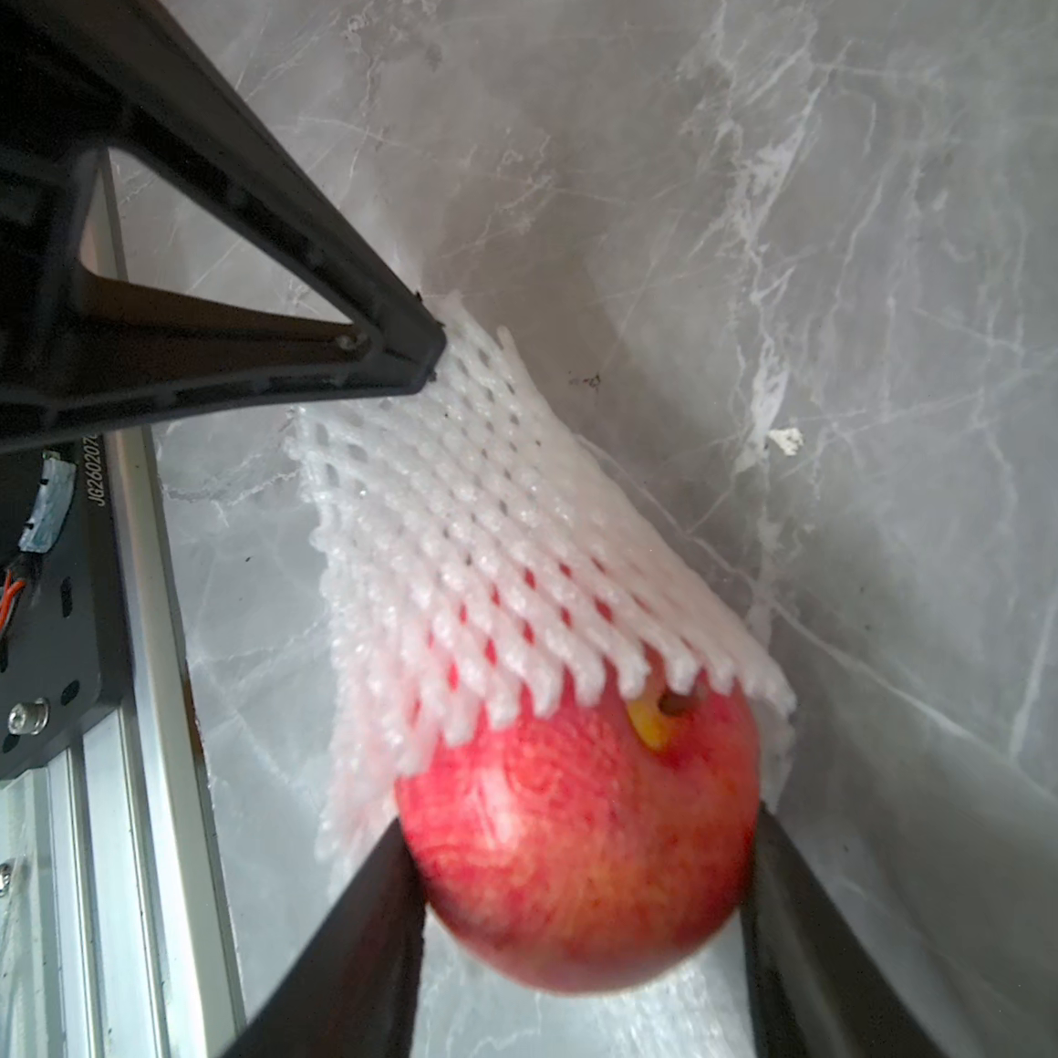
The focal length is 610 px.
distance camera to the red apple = 80 mm
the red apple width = 49 mm
